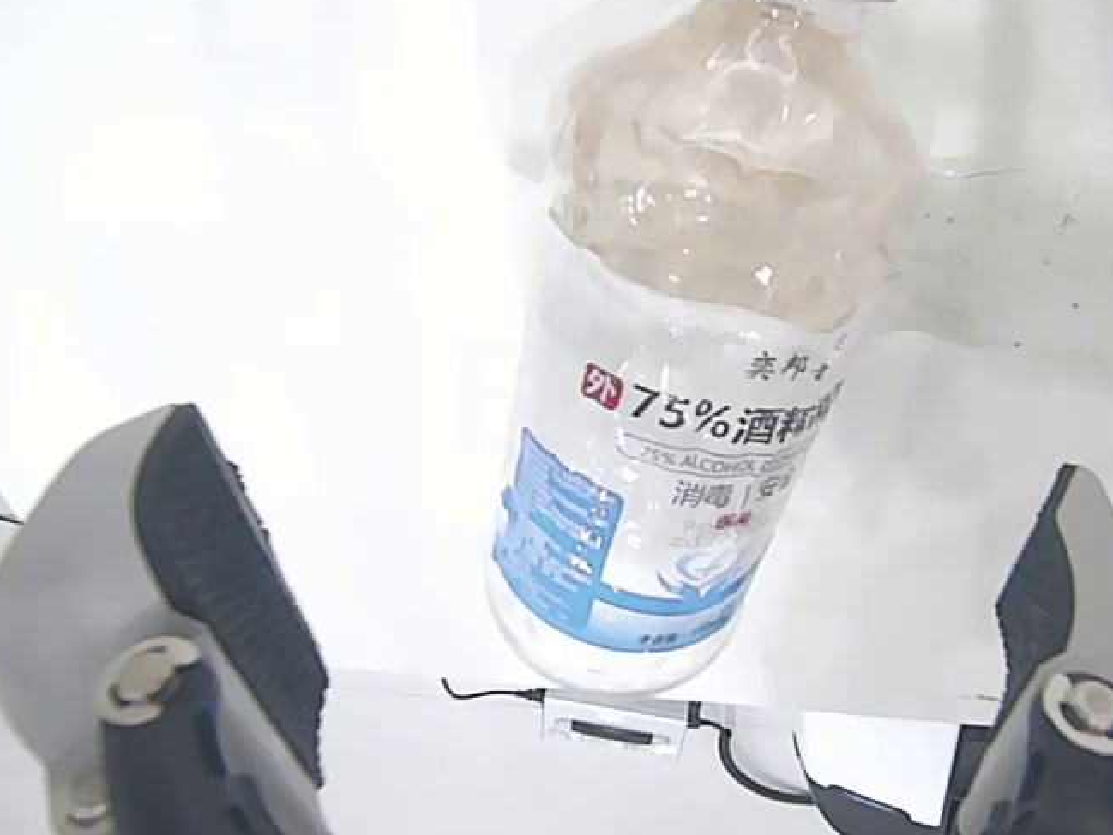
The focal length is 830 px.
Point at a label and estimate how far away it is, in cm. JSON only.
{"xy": [664, 424], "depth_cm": 14.2}
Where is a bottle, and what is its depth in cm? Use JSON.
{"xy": [733, 191], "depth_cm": 12.6}
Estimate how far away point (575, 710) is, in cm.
140.3
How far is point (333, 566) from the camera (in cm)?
28.5
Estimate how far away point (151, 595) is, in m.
0.089
